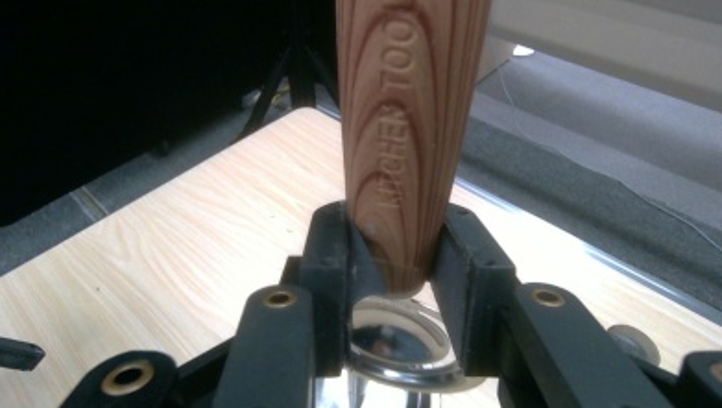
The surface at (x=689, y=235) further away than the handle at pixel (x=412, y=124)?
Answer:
yep
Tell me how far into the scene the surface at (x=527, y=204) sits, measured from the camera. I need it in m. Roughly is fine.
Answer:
The surface at (x=527, y=204) lies at roughly 1.53 m from the camera.
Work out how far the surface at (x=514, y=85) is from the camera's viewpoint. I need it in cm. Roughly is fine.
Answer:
The distance from the camera to the surface at (x=514, y=85) is 210 cm.
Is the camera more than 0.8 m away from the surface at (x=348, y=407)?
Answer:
nope
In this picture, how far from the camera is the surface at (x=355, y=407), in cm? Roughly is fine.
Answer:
The surface at (x=355, y=407) sits 35 cm from the camera.
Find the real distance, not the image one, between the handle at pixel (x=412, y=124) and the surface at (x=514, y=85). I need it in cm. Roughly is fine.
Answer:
The real-world distance between the handle at pixel (x=412, y=124) and the surface at (x=514, y=85) is approximately 225 cm.
